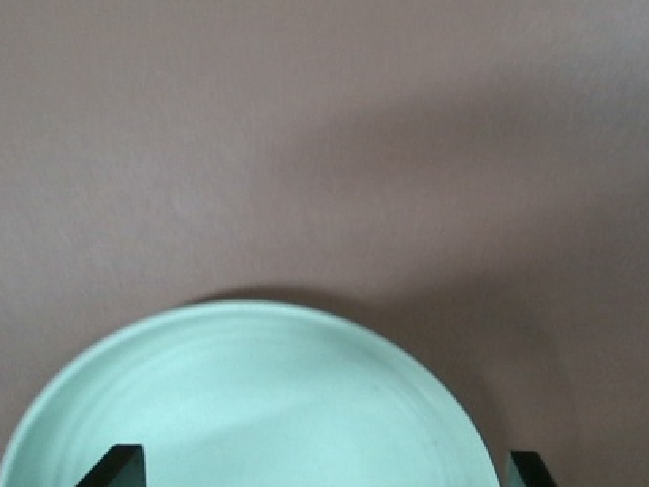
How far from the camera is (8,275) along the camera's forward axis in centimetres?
25.4

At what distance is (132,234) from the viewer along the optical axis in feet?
0.820

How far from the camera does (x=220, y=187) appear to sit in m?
0.247

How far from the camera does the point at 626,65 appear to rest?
235 millimetres

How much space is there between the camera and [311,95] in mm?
241

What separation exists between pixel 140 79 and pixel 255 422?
0.472 ft

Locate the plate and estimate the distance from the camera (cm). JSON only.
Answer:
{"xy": [266, 421], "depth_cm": 25.1}

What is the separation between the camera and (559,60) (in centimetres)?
23.6

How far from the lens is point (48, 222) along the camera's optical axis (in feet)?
0.822

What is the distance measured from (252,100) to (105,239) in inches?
3.18

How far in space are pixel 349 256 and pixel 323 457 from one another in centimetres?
8.4

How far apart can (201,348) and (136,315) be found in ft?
0.106

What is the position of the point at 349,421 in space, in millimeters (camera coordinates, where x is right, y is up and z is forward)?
(10, -73, 249)

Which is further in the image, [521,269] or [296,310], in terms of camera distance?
[521,269]

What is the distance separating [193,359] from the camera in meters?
0.245

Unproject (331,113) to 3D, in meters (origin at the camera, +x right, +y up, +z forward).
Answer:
(0.003, 0.051, 0.242)
